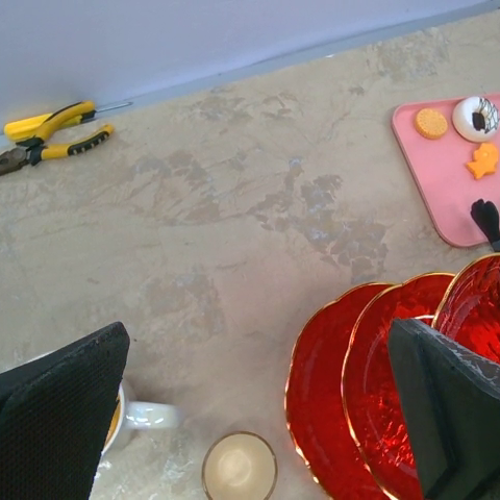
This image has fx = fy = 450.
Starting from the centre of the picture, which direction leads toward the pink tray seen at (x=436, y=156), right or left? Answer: Right
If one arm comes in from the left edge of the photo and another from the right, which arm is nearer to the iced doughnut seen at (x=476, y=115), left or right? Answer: Right
